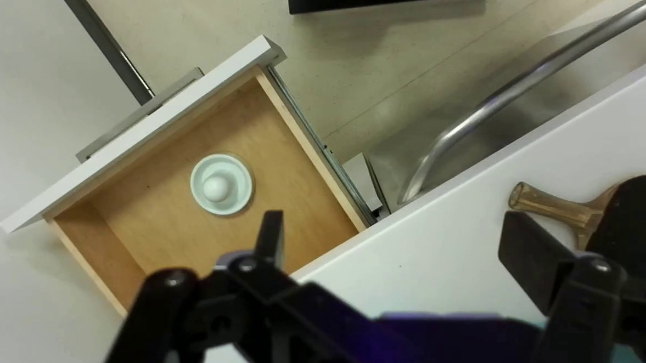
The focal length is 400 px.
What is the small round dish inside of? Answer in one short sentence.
The dish is inside the open drawer.

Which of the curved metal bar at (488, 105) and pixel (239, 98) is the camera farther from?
Farther: pixel (239, 98)

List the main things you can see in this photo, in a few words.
Drawer, dish, white ball, counter, metal handle, wooden-handled object, gripper

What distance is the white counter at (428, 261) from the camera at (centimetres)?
Roughly 50.1 cm.

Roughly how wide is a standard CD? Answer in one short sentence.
A standard CD is about 12 centimetres across.

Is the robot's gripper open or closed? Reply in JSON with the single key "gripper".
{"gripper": "open"}

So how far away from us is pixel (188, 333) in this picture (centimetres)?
Pixel (188, 333) sits about 10.5 cm away.

